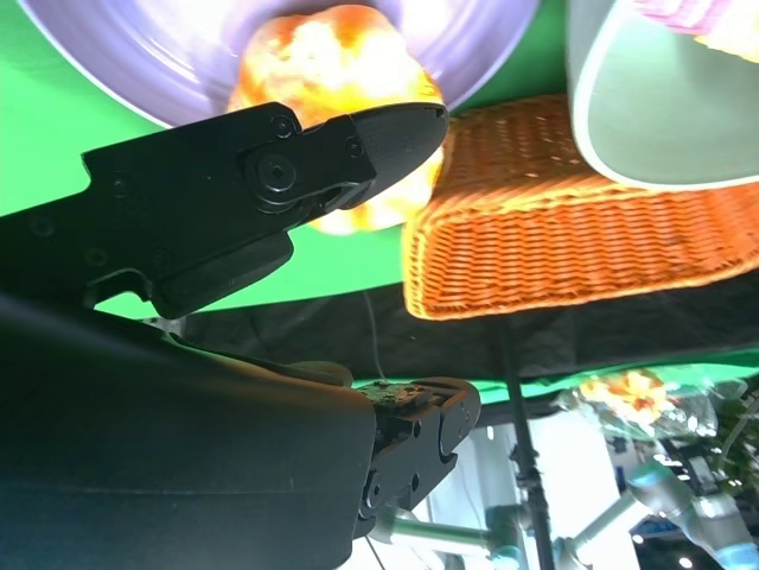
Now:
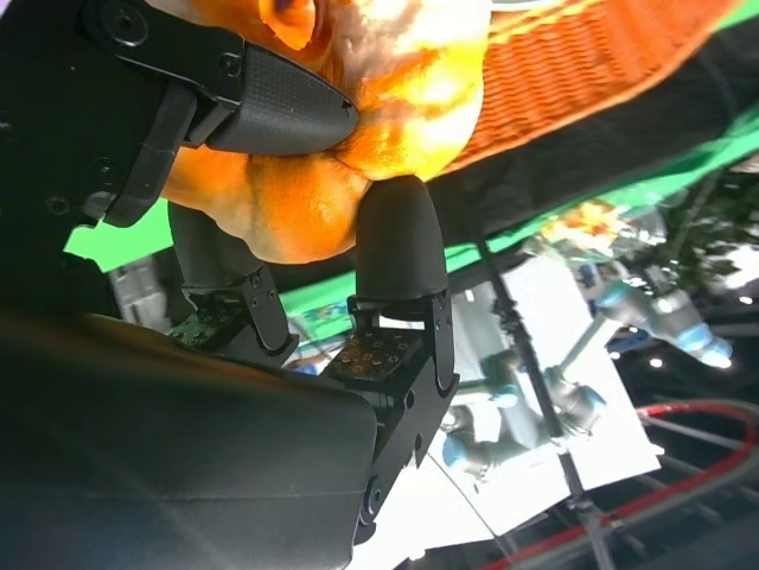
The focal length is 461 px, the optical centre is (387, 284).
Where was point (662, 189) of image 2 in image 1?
[717, 376]
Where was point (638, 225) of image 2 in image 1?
[687, 409]
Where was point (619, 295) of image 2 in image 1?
[654, 476]
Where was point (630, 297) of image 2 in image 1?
[666, 482]
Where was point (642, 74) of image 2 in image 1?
[718, 264]
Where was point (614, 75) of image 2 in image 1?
[688, 258]
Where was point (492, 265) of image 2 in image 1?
[521, 409]
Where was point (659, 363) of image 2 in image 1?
[690, 564]
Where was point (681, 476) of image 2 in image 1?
out of view
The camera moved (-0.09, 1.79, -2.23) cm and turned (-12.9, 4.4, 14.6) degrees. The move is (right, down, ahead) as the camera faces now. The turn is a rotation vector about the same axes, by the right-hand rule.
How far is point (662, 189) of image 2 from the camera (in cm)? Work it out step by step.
Same point in image 1: (717, 376)
Lens distortion: small
Corrected for the turn = (717, 376) rotated by (12.9, -4.4, -14.6) degrees = (665, 193)
Disparity in y = 193 - 189 = 4 px, too small to triangulate
Estimated depth ≈ 92.7 cm
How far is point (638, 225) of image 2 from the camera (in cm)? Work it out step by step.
Same point in image 1: (687, 409)
Lens distortion: small
Corrected for the turn = (687, 409) rotated by (12.9, -4.4, -14.6) degrees = (642, 231)
Disparity in y = 231 - 225 = 6 px, too small to triangulate
Estimated depth ≈ 93.0 cm
